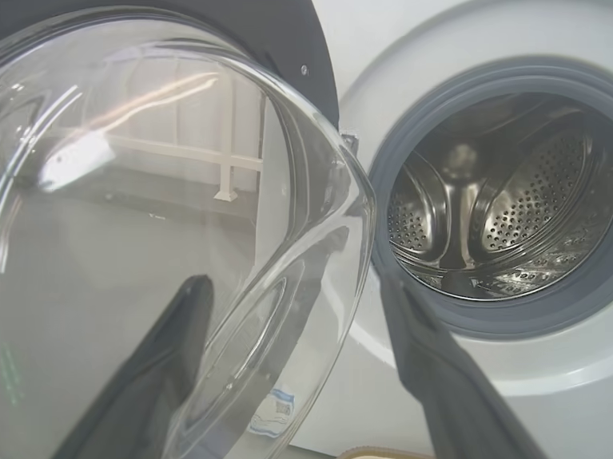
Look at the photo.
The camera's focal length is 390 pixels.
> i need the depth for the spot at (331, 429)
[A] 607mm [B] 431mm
A
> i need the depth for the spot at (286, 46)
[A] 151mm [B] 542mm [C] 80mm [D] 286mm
D
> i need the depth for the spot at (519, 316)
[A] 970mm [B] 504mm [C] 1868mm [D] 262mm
B
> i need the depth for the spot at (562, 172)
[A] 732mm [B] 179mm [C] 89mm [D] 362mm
A
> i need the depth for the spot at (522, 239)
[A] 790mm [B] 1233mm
A
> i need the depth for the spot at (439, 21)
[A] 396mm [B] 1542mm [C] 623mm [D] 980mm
A
